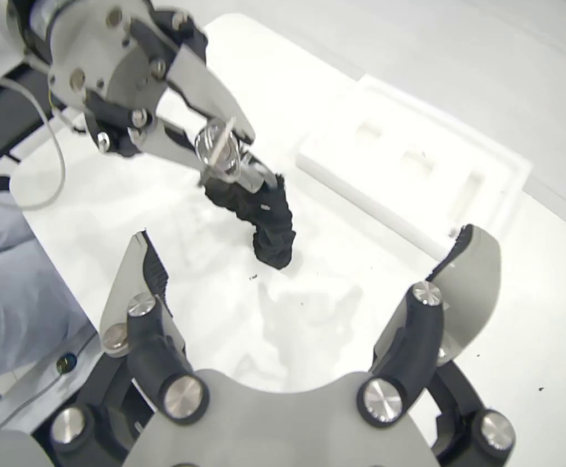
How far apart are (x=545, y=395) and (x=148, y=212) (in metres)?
0.64

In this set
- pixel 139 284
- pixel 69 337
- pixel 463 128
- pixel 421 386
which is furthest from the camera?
pixel 69 337

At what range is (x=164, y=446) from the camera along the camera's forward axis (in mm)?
57

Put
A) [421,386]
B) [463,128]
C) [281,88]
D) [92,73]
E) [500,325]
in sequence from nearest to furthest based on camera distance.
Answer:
[421,386] < [92,73] < [500,325] < [463,128] < [281,88]

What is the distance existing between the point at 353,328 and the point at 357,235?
13.3 centimetres

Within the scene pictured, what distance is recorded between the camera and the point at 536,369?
329mm

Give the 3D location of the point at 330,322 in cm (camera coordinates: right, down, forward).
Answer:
(6.1, 12.4, 36.9)

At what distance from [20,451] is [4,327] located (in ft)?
0.91

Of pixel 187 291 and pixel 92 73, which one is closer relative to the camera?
pixel 92 73

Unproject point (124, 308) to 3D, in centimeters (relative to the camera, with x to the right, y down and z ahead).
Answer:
(-5.5, 2.6, 9.2)

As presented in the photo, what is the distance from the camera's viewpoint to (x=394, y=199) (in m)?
0.38

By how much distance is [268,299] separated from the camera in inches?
15.09

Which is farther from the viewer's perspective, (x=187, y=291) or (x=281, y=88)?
(x=281, y=88)

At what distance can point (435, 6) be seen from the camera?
54.57 inches

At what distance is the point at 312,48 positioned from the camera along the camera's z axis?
4.435 ft

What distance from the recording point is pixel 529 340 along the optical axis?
341mm

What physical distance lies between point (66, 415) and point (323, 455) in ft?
0.23

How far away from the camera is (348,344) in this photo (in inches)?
14.13

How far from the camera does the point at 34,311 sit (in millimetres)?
506

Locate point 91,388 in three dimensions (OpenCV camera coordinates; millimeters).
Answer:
(-57, 46, 78)

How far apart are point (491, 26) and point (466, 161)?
168.1 cm

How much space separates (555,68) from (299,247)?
6.124 ft

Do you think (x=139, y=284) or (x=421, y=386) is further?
(x=139, y=284)
